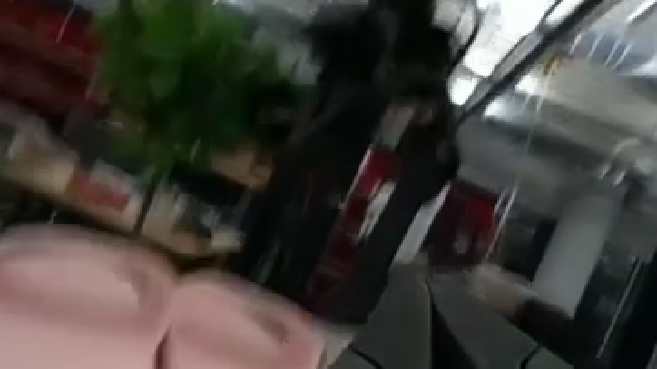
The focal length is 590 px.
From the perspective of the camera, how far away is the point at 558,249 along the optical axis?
14.791 ft

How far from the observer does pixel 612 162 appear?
14.863 ft

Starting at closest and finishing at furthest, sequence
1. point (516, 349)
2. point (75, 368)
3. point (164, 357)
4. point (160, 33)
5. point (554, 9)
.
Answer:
point (516, 349), point (75, 368), point (164, 357), point (160, 33), point (554, 9)

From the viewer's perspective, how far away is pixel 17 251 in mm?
349

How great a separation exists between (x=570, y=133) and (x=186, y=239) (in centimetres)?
348.1

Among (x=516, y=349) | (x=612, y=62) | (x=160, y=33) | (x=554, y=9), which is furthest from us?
(x=612, y=62)

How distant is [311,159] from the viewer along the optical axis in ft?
1.597

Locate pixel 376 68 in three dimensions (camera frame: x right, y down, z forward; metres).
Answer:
(0.041, -0.096, 0.488)

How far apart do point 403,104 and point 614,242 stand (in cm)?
460.4

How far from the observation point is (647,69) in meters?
3.689

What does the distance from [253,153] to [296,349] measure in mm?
243

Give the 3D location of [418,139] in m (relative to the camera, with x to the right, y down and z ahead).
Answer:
(0.073, -0.036, 0.470)

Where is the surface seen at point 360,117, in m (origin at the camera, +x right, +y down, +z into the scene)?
(0.026, -0.053, 0.473)

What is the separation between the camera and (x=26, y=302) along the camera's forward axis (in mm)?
323

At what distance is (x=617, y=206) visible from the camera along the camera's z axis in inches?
177.60

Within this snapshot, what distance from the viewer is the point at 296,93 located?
53.7 cm

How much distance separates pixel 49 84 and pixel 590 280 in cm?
433.9

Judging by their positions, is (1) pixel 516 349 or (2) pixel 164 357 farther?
(2) pixel 164 357

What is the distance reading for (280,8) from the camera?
14.590ft

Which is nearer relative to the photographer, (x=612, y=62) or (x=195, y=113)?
(x=195, y=113)

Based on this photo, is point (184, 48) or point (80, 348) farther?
point (184, 48)

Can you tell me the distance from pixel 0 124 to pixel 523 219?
3628mm
